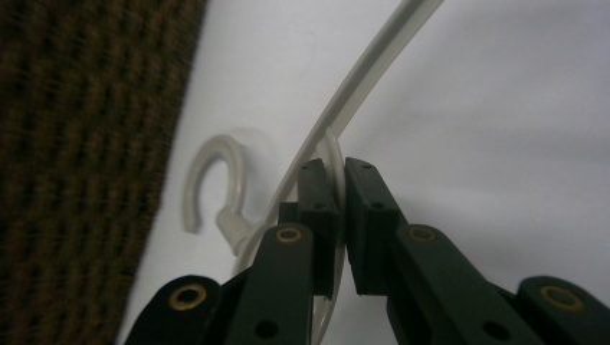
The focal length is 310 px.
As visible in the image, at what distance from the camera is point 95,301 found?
0.615 ft

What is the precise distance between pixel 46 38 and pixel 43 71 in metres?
0.02

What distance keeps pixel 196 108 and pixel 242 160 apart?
2.32 inches

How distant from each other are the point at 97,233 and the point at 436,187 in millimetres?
185

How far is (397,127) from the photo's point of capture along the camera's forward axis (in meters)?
0.14

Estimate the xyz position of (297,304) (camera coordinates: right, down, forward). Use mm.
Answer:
(-1, 22, 52)

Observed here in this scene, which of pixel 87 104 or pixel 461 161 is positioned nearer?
pixel 461 161

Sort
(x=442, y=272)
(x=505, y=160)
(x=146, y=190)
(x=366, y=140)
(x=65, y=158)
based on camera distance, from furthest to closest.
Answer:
1. (x=146, y=190)
2. (x=65, y=158)
3. (x=366, y=140)
4. (x=505, y=160)
5. (x=442, y=272)

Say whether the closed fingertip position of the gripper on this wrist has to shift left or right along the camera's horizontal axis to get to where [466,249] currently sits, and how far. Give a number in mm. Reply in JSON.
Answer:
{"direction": "right", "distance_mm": 51}

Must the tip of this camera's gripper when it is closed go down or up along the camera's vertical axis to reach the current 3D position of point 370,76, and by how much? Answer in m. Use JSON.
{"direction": "up", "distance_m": 0.042}

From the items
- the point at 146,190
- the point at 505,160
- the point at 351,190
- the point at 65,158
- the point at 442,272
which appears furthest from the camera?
the point at 146,190

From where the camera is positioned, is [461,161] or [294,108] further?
[294,108]

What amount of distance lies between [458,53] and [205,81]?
14.9cm

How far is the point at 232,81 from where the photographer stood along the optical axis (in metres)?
0.19

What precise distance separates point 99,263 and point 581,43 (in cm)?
25.1

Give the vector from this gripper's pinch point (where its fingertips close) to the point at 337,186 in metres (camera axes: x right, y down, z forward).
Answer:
(0.002, -0.004, -0.013)

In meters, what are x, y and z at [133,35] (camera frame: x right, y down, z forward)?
(-0.098, -0.080, 0.178)

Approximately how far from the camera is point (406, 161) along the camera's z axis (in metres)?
0.13

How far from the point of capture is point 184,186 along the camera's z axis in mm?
197

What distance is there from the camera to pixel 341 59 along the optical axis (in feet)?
0.50

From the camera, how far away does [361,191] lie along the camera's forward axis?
0.274 feet

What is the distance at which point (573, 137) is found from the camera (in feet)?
0.34

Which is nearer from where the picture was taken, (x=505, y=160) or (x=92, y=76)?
(x=505, y=160)

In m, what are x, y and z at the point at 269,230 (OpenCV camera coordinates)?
(-0.008, 0.013, 0.073)

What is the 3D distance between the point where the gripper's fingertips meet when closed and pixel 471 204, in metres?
0.05

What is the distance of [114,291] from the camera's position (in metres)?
0.20
